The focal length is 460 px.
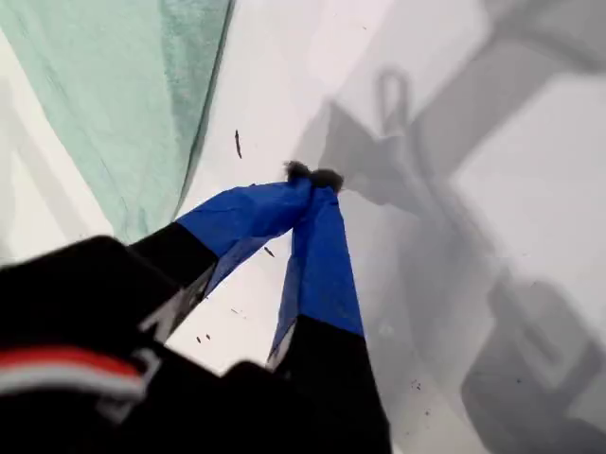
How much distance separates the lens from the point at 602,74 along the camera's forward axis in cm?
11.1

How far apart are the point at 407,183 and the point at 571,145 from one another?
0.050m

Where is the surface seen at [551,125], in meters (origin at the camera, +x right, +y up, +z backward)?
(0.066, 0.027, -0.123)

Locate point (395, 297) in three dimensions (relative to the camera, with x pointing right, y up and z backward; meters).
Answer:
(0.037, -0.027, -0.180)

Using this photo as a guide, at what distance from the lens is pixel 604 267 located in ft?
0.421

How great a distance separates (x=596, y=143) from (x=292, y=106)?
9.9cm

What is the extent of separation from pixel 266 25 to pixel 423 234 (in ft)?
0.306

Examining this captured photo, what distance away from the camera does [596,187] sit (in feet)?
0.401

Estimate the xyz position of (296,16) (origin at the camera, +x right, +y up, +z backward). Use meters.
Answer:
(-0.001, 0.072, -0.159)

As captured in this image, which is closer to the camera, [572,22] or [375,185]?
[572,22]

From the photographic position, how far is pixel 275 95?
0.585 ft

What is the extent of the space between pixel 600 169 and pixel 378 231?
2.89 inches

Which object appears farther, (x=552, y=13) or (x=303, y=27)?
(x=303, y=27)

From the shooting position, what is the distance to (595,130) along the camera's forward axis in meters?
0.117

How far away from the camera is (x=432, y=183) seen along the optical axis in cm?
15.1

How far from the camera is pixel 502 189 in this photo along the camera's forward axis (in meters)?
0.138

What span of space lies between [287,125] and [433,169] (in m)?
0.061

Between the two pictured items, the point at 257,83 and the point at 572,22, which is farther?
the point at 257,83

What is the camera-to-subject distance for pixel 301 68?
0.545 ft

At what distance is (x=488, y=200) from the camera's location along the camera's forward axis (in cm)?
14.2

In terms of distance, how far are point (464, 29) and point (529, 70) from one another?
0.067 ft
